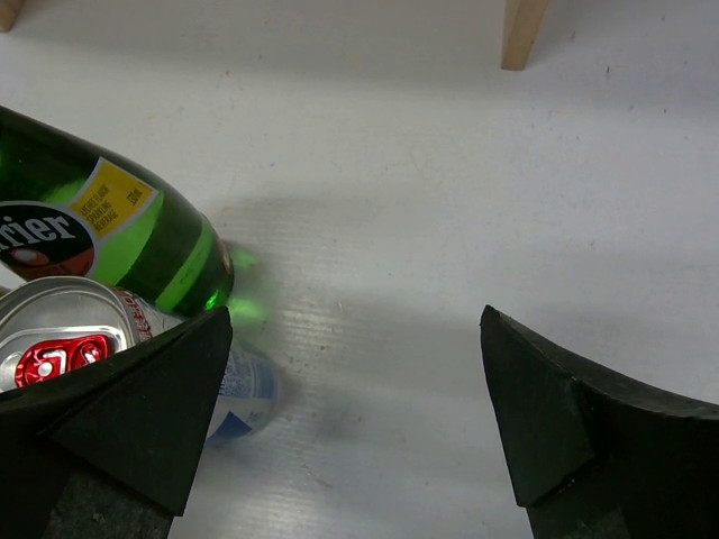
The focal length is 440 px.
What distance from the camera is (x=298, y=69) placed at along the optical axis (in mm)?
305

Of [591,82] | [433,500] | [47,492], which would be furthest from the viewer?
[591,82]

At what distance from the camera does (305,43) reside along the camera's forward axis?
0.31 meters

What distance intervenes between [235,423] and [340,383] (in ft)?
0.21

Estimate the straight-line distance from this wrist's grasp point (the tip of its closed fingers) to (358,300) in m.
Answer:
0.10

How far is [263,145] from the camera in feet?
0.95

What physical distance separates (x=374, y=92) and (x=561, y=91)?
121 millimetres

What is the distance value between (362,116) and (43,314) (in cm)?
22.0

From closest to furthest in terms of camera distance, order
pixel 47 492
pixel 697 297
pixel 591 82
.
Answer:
pixel 47 492
pixel 697 297
pixel 591 82

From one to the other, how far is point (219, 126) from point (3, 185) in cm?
18.0

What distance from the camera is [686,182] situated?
259 mm

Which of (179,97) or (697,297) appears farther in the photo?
(179,97)

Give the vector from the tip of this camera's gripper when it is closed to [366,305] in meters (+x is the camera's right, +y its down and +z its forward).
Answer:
(0.004, 0.003, 0.101)

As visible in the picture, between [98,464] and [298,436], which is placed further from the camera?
[298,436]

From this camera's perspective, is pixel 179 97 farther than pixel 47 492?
Yes

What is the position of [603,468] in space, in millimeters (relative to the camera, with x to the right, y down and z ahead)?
(38, 32, 70)

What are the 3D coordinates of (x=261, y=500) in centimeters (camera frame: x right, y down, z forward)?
(-5.5, 11.9, 22.4)

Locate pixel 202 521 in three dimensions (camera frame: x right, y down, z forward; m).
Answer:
(-0.084, 0.129, 0.222)

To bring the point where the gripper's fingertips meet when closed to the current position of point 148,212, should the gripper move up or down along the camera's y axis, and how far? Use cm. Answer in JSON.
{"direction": "up", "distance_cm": 4.0}

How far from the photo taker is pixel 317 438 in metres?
0.23

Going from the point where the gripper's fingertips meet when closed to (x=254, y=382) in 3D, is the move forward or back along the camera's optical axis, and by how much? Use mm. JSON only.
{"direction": "forward", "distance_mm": 56}

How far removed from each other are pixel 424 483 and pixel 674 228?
0.20m

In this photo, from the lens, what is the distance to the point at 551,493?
91 mm

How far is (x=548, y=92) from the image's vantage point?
0.935ft

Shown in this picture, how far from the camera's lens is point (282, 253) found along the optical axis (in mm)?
264

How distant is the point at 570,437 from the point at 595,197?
0.22 m

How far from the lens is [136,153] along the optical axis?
294 millimetres
